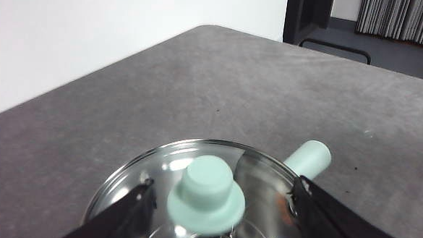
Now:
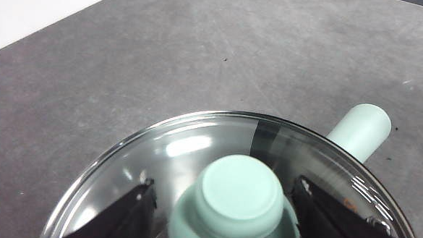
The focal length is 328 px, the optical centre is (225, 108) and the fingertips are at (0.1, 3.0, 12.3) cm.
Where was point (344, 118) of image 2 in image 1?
[296, 151]
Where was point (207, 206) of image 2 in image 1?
[190, 181]
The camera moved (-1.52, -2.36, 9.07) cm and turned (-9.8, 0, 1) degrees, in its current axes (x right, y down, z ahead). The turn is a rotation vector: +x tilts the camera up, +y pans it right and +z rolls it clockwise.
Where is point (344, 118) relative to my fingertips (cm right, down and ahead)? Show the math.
Same point in image 1: (296, 151)
Lens distortion: small
Without the rotation = (296, 151) rotated by (9.8, 0, -1) degrees = (296, 93)
Disparity in x = 296 - 344 = -48 px
Pixels from centre = 296 - 225 = 71 px
Depth = (focal length * move right - pixels from centre * move ahead) / disparity = (328 * (-1.52) - 71 * 9.07) / (-48) = (-498.56 - 643.97) / (-48) = -1142.53 / (-48) = 23.8 cm
Right of the camera = (x - centre x) * depth / focal length = (344 - 225) * 23.8 / 328 = 8.6 cm
Down from the camera = (y - centre y) * depth / focal length = (118 - 108) * 23.8 / 328 = 0.7 cm
From the fingertips = (right, down, depth) - fingertips = (8.6, 0.7, 23.8) - (0.1, 3.0, 12.3) = (8.5, -2.3, 11.5) cm
Between the fingers? no
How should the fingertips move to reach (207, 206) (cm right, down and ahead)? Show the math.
Same point in image 1: (190, 181)
Lens distortion: small
Without the rotation = (190, 181) rotated by (9.8, 0, -1) degrees = (192, 124)
Disparity in y = 124 - 206 = -82 px
Pixels from centre = 124 - 108 = 16 px
Depth = (focal length * move down - pixels from centre * move ahead) / disparity = (328 * (-2.36) - 16 * 9.07) / (-82) = (-774.08 - 145.12) / (-82) = -919.2 / (-82) = 11.2 cm
Right of the camera = (x - centre x) * depth / focal length = (207 - 225) * 11.2 / 328 = -0.6 cm
Down from the camera = (y - centre y) * depth / focal length = (206 - 108) * 11.2 / 328 = 3.3 cm
From the fingertips = (right, down, depth) - fingertips = (-0.6, 3.3, 11.2) - (0.1, 3.0, 12.3) = (-0.7, 0.3, -1.1) cm
Between the fingers? yes
